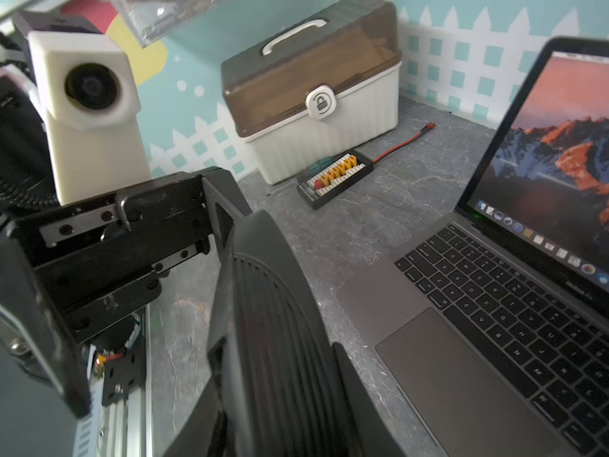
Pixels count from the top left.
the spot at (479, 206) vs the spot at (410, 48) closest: the spot at (479, 206)
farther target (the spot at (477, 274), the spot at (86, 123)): the spot at (477, 274)
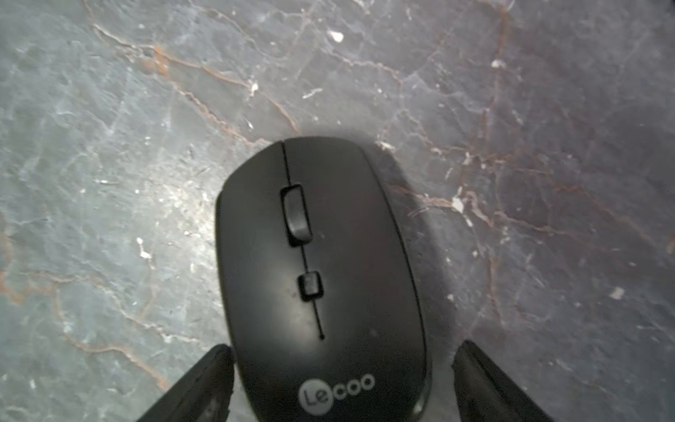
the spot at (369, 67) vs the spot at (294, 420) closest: the spot at (294, 420)
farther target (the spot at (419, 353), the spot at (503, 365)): the spot at (503, 365)
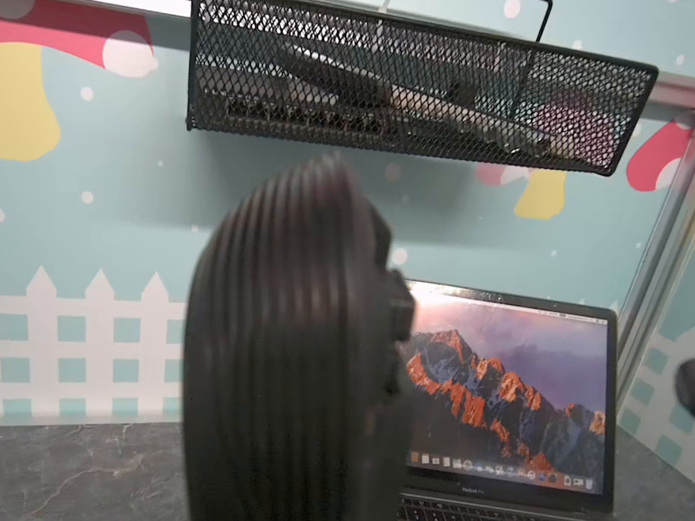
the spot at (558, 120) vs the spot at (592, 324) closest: the spot at (558, 120)
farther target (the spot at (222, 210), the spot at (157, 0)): the spot at (222, 210)
